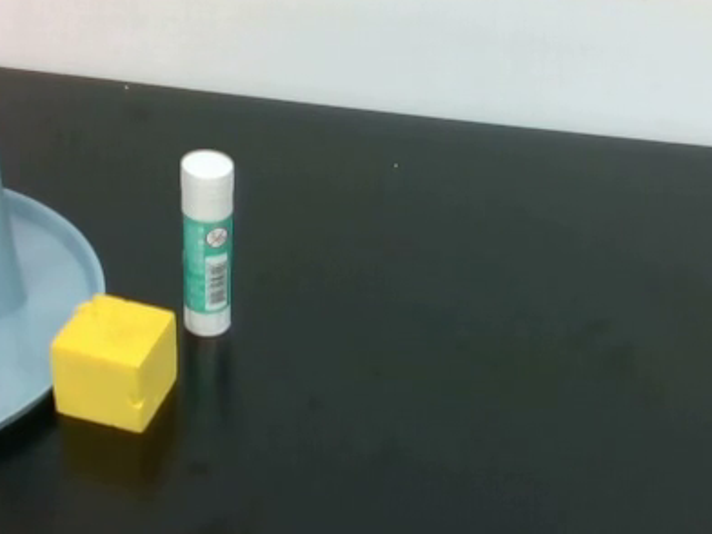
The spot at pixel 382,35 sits 57.4 centimetres from the camera.
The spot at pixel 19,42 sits 58.1 centimetres from the camera.
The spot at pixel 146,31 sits 57.7 centimetres from the camera.
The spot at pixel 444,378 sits 42.5 centimetres from the camera.
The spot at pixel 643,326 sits 46.6 centimetres from the camera.
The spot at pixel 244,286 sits 45.8 centimetres from the camera.
